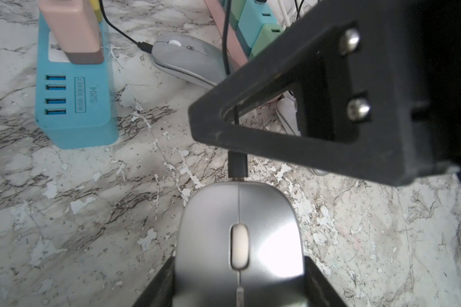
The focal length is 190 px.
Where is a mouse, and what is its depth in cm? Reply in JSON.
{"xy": [240, 268], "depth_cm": 7.8}
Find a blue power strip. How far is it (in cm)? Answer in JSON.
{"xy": [75, 111], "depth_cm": 15.3}
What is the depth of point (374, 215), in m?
0.255
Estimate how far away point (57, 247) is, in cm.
14.2
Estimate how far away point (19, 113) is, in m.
0.167
